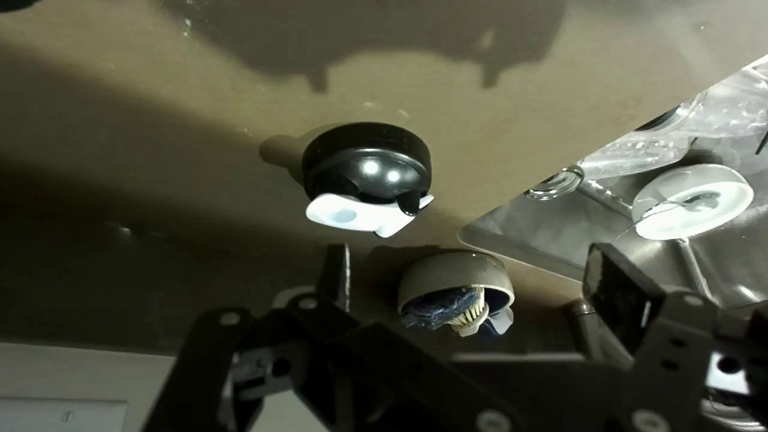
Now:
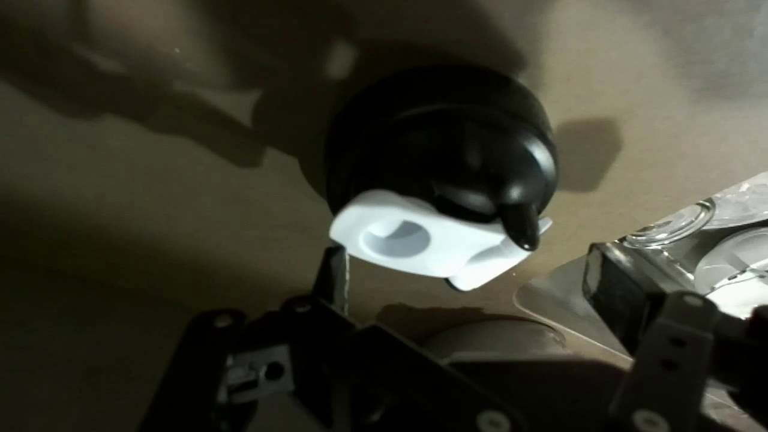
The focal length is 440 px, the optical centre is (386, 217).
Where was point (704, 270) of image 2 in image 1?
[637, 204]
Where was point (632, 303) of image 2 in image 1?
on the gripper
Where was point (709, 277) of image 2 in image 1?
[640, 209]
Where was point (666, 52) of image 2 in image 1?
[496, 110]
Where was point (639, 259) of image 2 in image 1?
[584, 198]
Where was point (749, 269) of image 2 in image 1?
[667, 201]
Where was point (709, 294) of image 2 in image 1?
[640, 222]
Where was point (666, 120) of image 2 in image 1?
[511, 138]
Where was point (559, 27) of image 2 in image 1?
[436, 105]
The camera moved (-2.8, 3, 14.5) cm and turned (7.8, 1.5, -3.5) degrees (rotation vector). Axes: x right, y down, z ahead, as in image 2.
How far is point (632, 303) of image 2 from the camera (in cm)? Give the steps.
In image 1: it moves with the camera, so can't triangulate
Depth ≈ 13.2 cm
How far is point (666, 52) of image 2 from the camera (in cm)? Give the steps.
In image 1: (496, 110)
Lens distortion: small
Corrected for the turn = (496, 110) rotated by (-7.8, -1.5, 3.5) degrees = (486, 179)
Disparity in x = 486 − 666 = -180 px
Pixels from centre = 486 − 386 = 100 px
Depth = (focal length × move right − pixels from centre × move ahead) ÷ disparity = (440 × (-2.8) − 100 × 14.5) ÷ (-180) = (-1232 − 1450) ÷ (-180) = -2682 ÷ (-180) = 14.9 cm
